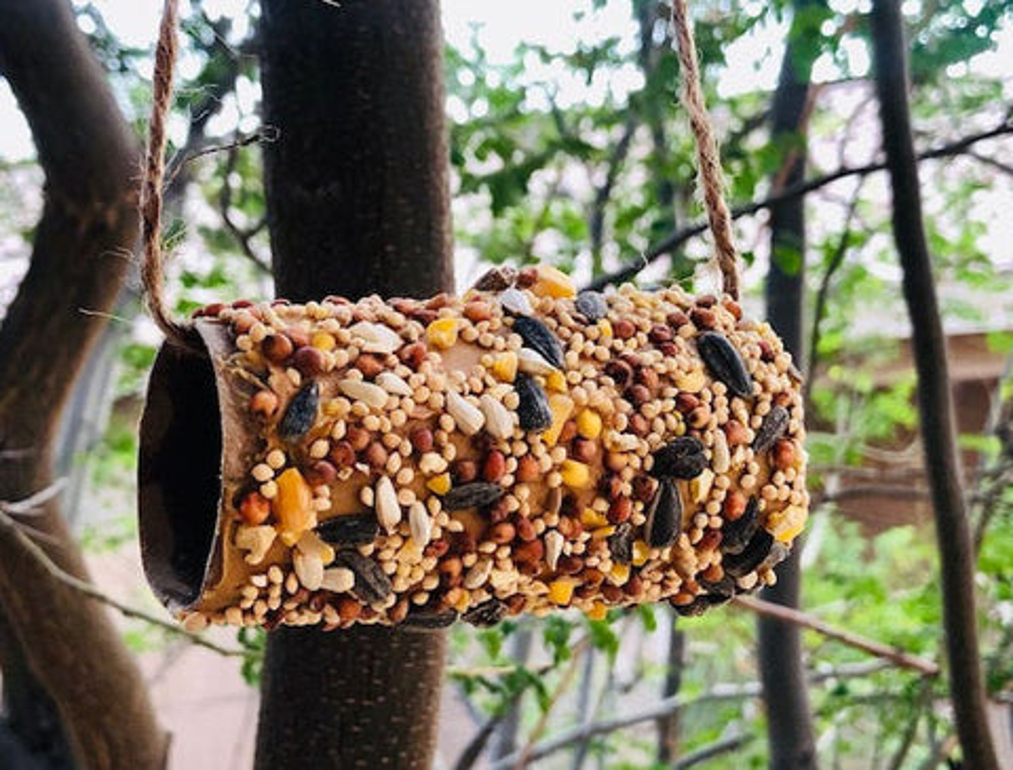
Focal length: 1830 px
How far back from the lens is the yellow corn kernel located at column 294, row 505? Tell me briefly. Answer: Maybe 267 millimeters.
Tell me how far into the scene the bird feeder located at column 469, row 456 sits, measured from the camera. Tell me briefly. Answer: Looks like 280 millimeters.
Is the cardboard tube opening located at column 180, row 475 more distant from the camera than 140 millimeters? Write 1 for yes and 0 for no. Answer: 1
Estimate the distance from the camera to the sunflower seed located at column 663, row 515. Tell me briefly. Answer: It's about 296 millimeters away.
